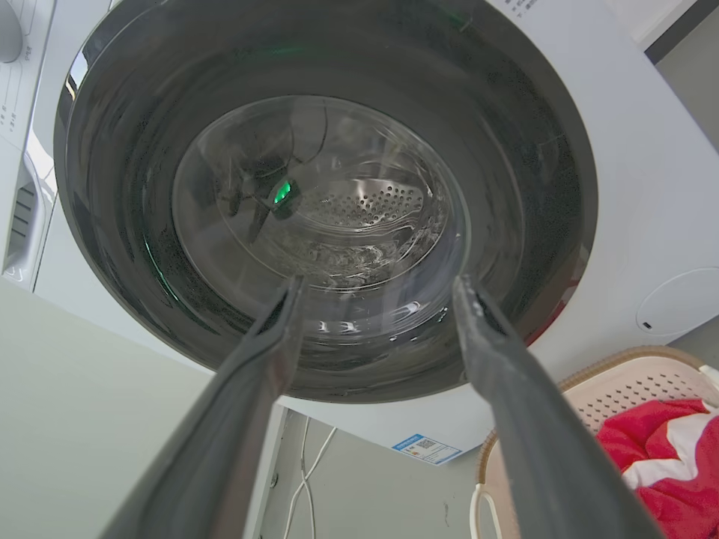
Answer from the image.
delta depth the basket @ (x=646, y=382) vs the spot at (x=271, y=109), in meters?
0.101 m
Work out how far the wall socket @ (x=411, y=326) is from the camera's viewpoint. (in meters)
Not found
dist the spot at (x=540, y=123) to the spot at (x=108, y=465), in meters?
1.398 m
